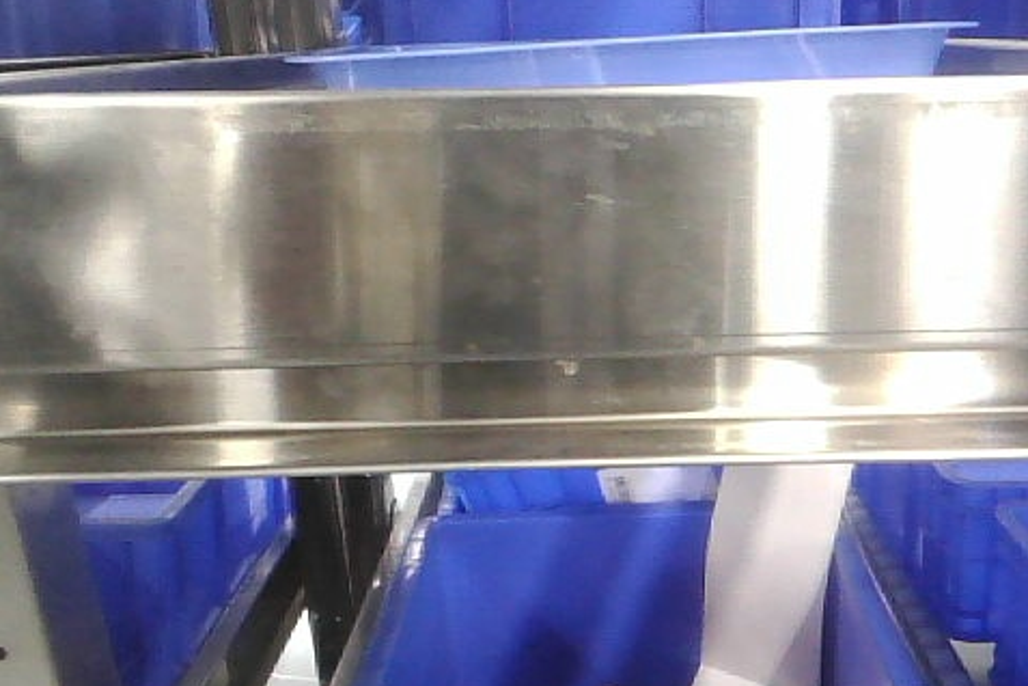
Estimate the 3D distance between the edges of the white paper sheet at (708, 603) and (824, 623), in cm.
9.9
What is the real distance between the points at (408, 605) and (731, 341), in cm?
56.5
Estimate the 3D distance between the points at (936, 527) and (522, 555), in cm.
41.0
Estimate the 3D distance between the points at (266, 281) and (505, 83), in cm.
24.7
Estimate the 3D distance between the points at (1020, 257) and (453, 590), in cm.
70.9
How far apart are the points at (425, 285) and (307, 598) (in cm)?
107.5
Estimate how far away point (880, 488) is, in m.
1.228
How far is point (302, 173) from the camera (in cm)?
25.9
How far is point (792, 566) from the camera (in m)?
0.843
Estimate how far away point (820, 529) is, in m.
0.832
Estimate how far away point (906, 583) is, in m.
1.098
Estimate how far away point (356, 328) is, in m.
0.270
